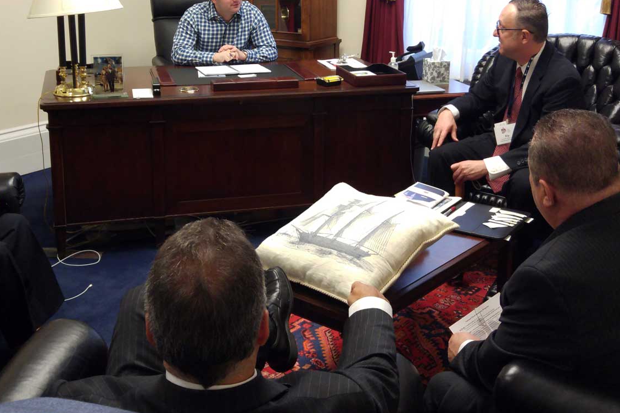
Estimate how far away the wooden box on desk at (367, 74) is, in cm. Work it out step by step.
Edge pixels: (339, 75), (404, 72)
Actual span ≈ 30.9 cm
Span in pixels = √((404 - 339)² + (75 - 72)²) = 65 px
Focal length ≈ 760 px
Depth = focal length × actual span / span in pixels = 760 × 30.9 / 65 = 361.3 cm
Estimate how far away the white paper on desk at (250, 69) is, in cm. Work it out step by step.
Edge pixels: (230, 66), (271, 71)
Actual span ≈ 21.2 cm
Span in pixels = √((271 - 230)² + (71 - 66)²) = 41 px
Depth = focal length × actual span / span in pixels = 760 × 21.2 / 41 = 393.0 cm
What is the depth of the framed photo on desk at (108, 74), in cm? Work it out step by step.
Edge pixels: (108, 55), (108, 94)
Actual span ≈ 18.3 cm
Span in pixels = 94 - 55 = 39 px
Depth = focal length × actual span / span in pixels = 760 × 18.3 / 39 = 356.6 cm
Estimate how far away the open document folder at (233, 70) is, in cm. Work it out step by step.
Edge pixels: (197, 72), (270, 69)
Actual span ≈ 37.4 cm
Span in pixels = √((270 - 197)² + (72 - 69)²) = 73 px
Depth = focal length × actual span / span in pixels = 760 × 37.4 / 73 = 389.4 cm
